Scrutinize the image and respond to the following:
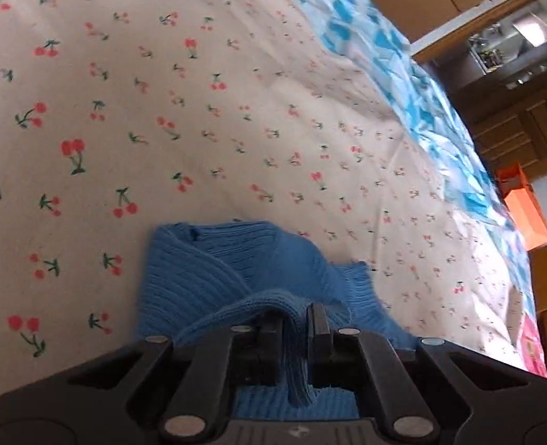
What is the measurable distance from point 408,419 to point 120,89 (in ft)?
0.706

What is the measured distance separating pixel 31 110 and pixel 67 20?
7.2 cm

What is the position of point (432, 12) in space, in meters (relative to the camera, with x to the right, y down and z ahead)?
(0.897, -1.208, 1.858)

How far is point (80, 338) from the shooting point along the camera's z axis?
0.142 metres

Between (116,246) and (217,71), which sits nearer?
(116,246)

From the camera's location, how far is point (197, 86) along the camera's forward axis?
0.885ft

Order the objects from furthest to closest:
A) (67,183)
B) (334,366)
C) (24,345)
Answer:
(67,183)
(24,345)
(334,366)

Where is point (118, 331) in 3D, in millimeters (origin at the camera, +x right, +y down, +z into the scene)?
(-69, 48, 157)

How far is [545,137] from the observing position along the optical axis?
2253 mm

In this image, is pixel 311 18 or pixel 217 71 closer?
pixel 217 71

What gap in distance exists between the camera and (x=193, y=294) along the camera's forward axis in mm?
164

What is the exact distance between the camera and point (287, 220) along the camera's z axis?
277 mm

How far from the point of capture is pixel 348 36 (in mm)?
588

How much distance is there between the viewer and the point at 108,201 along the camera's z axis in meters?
0.177

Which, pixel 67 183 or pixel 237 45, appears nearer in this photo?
pixel 67 183

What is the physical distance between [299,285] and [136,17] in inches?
8.33

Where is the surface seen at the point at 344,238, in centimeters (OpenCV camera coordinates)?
(6.0, 1.3, 32.3)

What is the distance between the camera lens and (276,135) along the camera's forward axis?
320 mm

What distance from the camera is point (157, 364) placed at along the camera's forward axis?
83 millimetres

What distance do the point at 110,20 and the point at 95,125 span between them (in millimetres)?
87

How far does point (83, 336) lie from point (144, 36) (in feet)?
0.651

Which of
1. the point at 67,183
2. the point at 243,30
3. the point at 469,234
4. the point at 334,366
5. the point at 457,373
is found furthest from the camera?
the point at 469,234

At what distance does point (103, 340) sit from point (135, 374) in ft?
0.285
